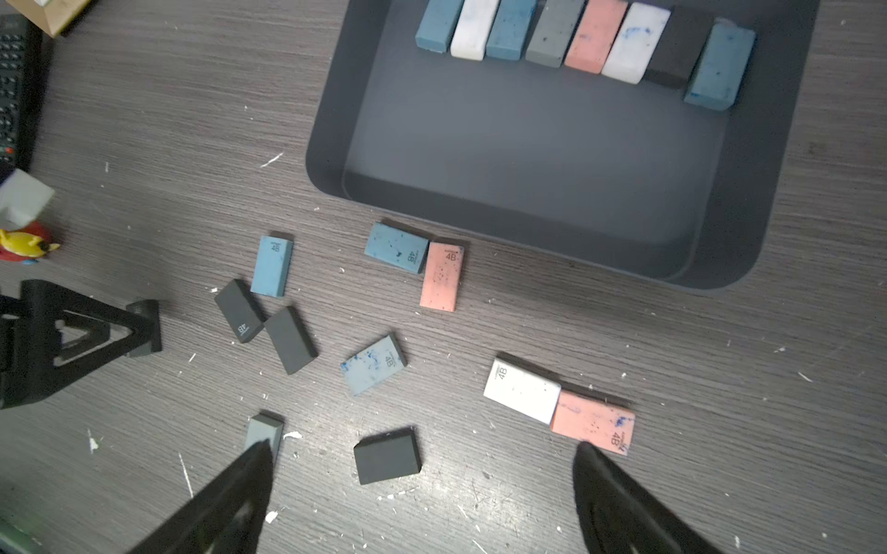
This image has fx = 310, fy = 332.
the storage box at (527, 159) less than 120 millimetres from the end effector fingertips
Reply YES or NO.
NO
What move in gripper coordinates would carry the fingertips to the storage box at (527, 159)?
6.7 centimetres to the right; 6.0 centimetres up; 17.1 centimetres forward
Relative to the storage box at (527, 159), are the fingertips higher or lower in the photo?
lower
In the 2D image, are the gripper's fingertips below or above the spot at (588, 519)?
above
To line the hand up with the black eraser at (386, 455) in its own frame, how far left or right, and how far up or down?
3.3 centimetres to the left; 11.5 centimetres down
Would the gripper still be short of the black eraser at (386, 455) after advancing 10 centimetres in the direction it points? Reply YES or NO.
NO
